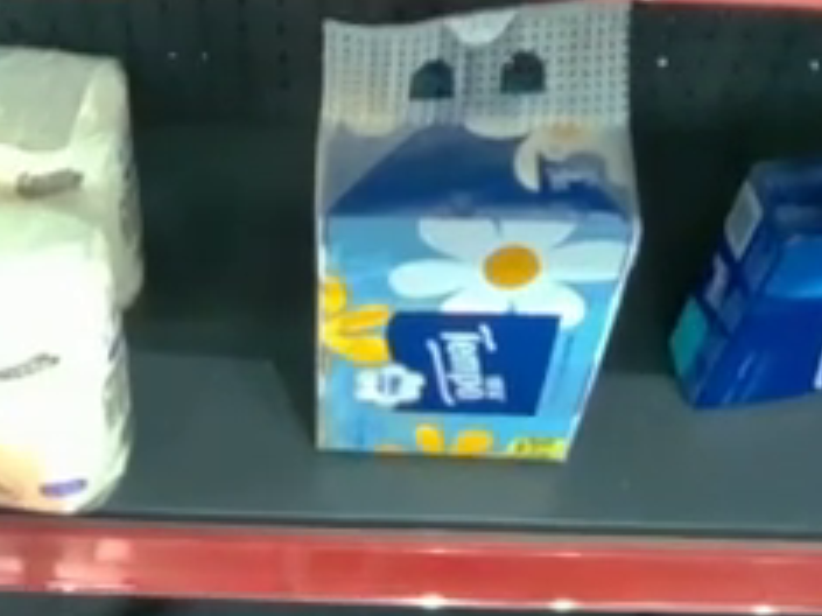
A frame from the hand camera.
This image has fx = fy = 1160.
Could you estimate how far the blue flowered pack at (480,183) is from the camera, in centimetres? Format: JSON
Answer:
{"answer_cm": 48.5}
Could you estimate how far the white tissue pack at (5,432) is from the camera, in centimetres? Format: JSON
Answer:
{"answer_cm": 54.9}
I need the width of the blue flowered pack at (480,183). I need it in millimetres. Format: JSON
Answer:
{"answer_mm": 130}
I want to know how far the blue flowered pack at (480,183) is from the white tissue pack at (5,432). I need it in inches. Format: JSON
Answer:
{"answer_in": 10.0}
